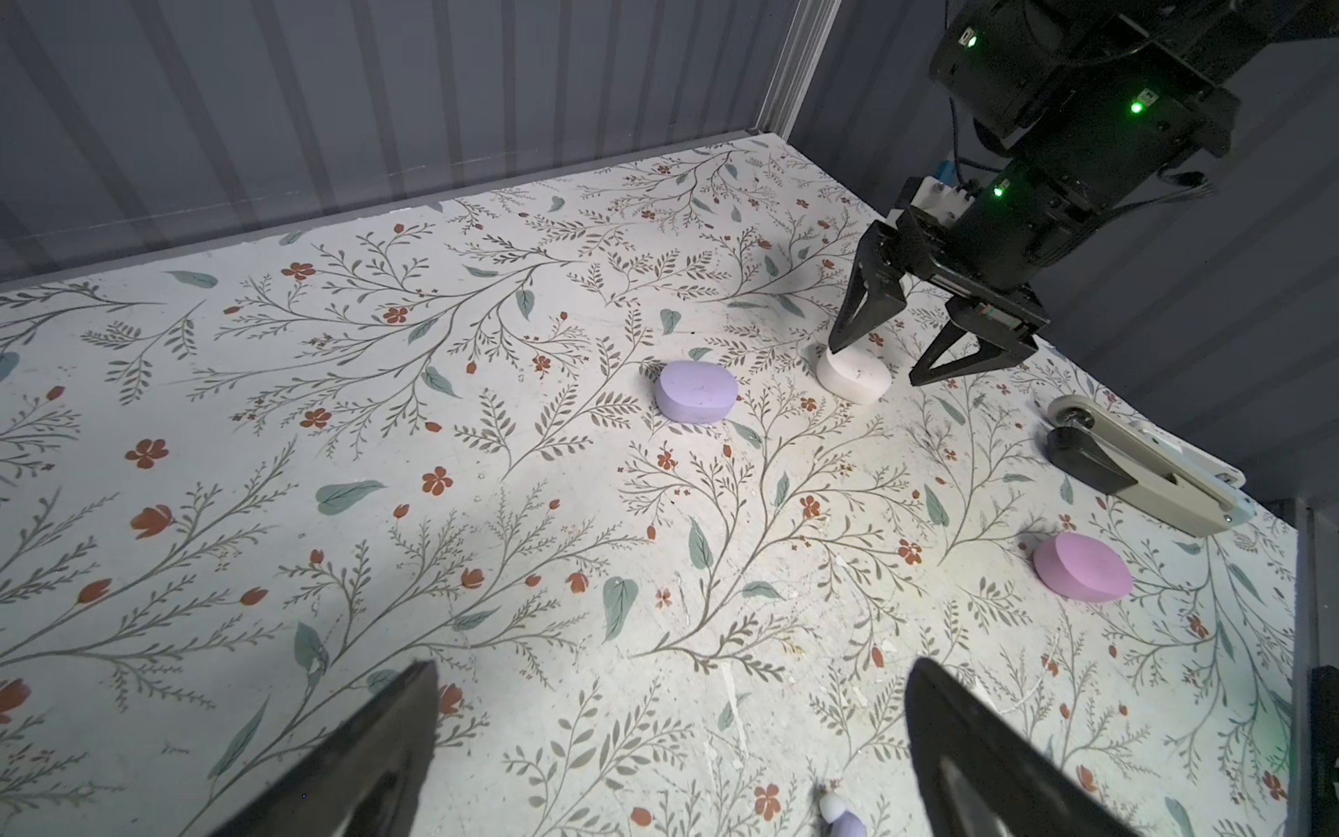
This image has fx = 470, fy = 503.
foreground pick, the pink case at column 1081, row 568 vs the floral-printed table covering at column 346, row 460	The floral-printed table covering.
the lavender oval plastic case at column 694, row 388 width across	6.0 centimetres.
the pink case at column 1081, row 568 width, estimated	4.5 centimetres.
